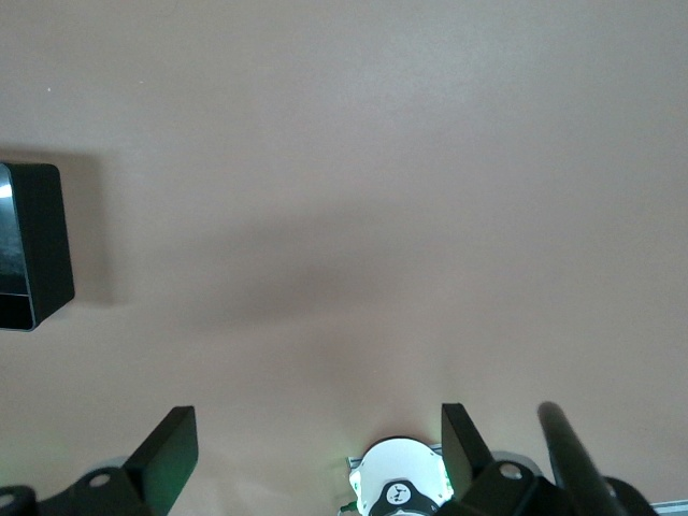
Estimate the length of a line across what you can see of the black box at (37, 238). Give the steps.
Actual size ~ 23.4 cm
Opposite edges: (37, 163), (37, 326)
Size in the image = 326 - 163 = 163 px
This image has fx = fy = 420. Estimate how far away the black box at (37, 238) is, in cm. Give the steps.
Depth = focal length * actual size / size in the image = 420 * 23.4 / 163 = 60.3 cm
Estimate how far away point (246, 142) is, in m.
0.604
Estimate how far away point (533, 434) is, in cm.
72.5
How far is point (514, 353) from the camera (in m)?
0.680
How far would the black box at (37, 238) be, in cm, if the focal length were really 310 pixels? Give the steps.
Depth = focal length * actual size / size in the image = 310 * 23.4 / 163 = 44.5 cm
